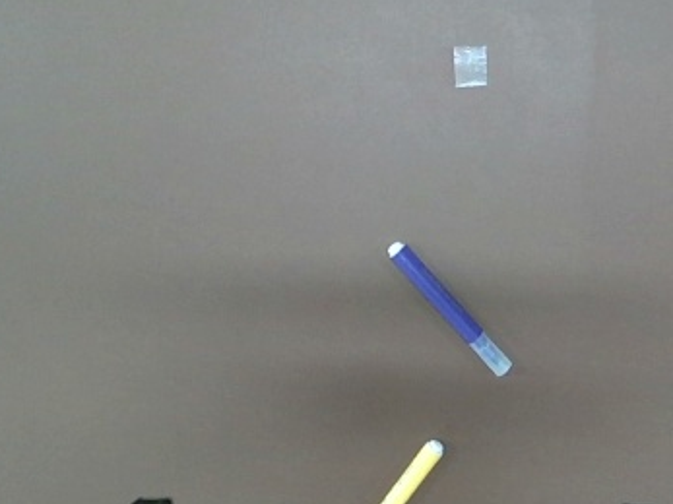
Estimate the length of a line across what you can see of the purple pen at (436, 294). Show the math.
Actual size ≈ 13.6 cm
Opposite edges: (391, 244), (507, 371)
Apparent size = √((507 − 391)² + (371 − 244)²) = 172 px
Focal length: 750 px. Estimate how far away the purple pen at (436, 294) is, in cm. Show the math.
Distance from the camera = focal length × actual size / apparent size = 750 × 13.6 / 172 = 59.3 cm
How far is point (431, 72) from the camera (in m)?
0.56
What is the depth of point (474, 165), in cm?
57.4
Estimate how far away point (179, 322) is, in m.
0.59
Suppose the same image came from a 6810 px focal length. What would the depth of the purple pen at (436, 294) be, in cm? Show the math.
Distance from the camera = focal length × actual size / apparent size = 6810 × 13.6 / 172 = 538.5 cm
